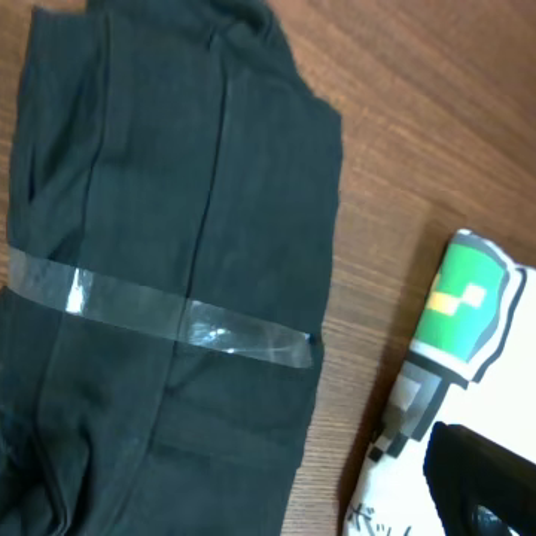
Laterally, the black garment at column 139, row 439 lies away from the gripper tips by 1.8 centimetres left.
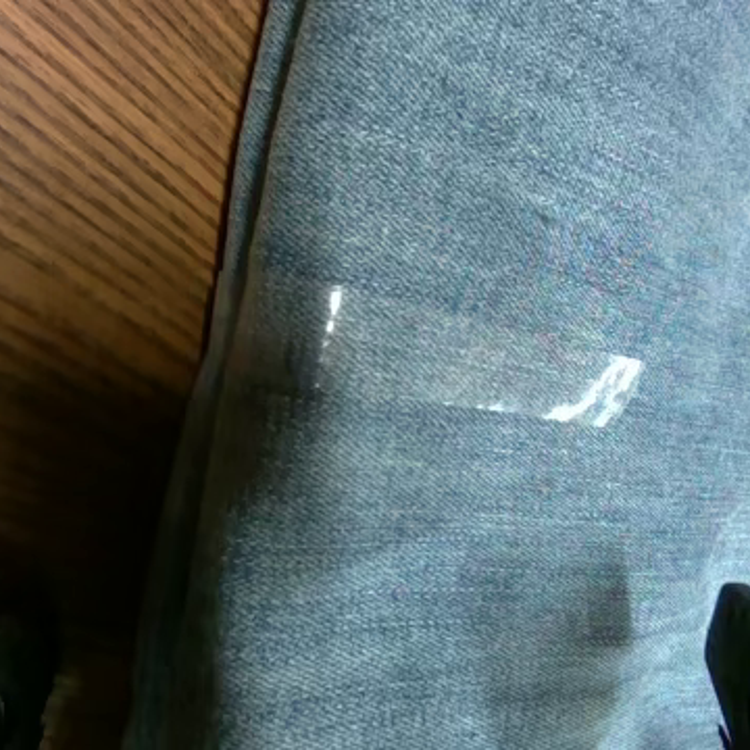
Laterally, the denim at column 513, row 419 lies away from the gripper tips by 1.9 centimetres right.
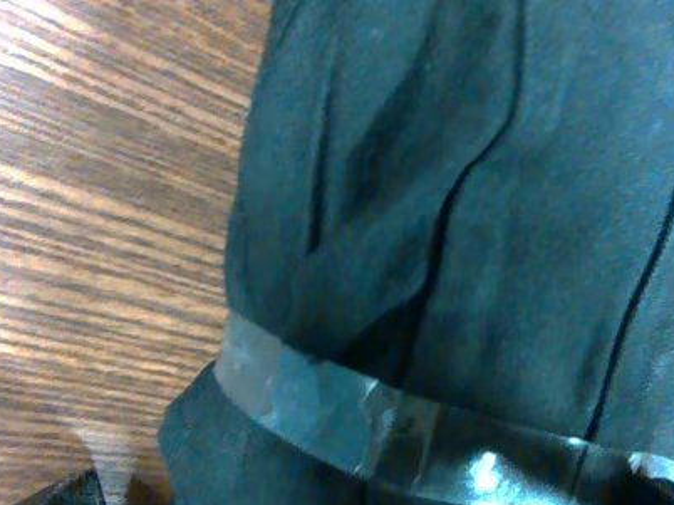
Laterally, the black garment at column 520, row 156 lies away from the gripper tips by 2.2 centimetres right.
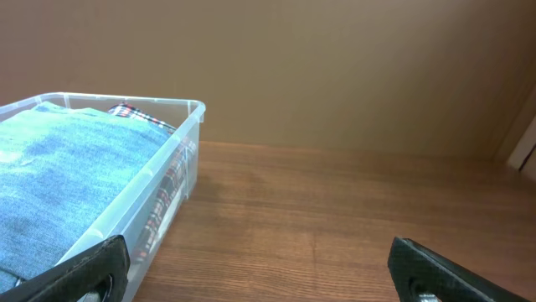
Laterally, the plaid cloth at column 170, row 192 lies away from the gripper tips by 12.0 centimetres left.
